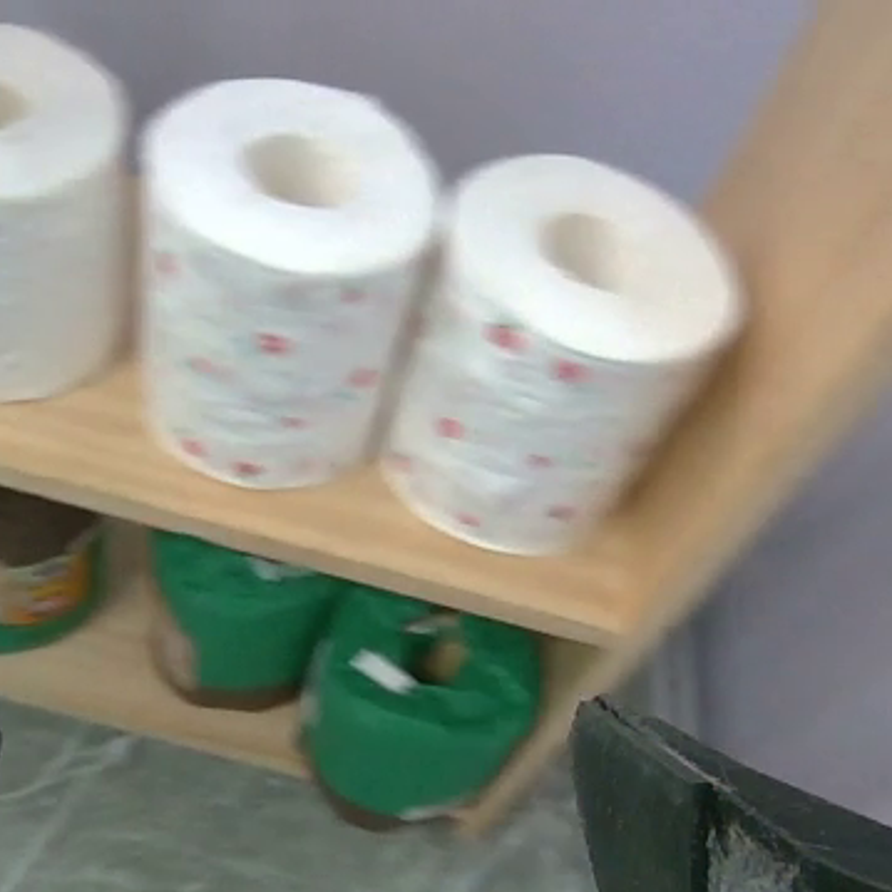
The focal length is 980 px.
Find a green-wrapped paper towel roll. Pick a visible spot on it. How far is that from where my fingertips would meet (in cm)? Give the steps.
Where the fingertips would meet: at (298, 699), depth ≈ 14.9 cm
Green-wrapped paper towel roll: at (426, 694), depth ≈ 47.7 cm
Ahead = object depth − fingertip depth = 47.7 − 14.9 = 32.8 cm
Right of the fingertips ≈ 5.5 cm
Down from the fingertips ≈ 3.4 cm
Total distance = √(ahead² + right² + down²) = √(32.8² + 5.5² + 3.4²) = 33.4 cm
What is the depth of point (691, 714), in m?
0.73
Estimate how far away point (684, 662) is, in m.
0.76
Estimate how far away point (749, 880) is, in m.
0.09
